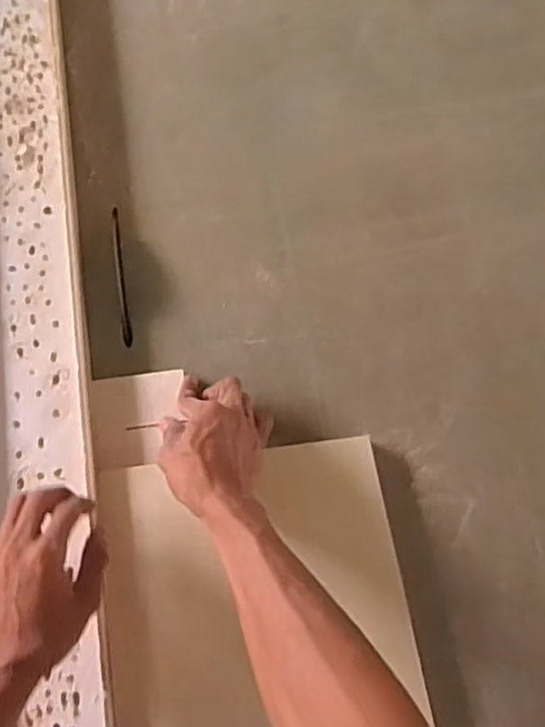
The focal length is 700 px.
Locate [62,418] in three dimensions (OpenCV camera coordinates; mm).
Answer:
(-198, 52, 627)

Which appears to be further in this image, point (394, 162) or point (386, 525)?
point (394, 162)

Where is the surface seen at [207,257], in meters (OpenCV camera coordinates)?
(-0.070, -0.108, 0.707)

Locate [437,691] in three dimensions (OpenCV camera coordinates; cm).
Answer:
(13.0, 26.7, 59.3)

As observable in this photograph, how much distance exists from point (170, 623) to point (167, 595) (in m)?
0.022

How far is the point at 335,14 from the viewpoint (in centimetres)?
80.7

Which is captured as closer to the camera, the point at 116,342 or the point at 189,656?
the point at 189,656

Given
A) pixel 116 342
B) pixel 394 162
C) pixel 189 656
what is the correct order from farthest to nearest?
1. pixel 394 162
2. pixel 116 342
3. pixel 189 656

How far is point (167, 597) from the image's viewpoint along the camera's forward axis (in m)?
0.586

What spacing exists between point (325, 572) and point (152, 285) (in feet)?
1.038

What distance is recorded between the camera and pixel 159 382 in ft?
2.157

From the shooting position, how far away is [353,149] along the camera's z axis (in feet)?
2.480

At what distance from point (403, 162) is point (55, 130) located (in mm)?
373

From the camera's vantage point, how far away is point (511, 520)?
2.147 feet

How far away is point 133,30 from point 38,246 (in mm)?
299

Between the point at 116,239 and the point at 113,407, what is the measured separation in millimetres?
181

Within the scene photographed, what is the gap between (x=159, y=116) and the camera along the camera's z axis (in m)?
0.749

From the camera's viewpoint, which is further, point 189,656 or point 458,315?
point 458,315

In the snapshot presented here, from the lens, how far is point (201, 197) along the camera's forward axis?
0.724m

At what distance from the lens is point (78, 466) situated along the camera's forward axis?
61.2cm

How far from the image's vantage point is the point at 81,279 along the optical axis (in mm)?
671

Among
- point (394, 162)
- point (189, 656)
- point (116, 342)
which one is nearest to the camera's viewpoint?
point (189, 656)

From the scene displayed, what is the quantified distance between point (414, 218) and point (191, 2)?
0.370 m
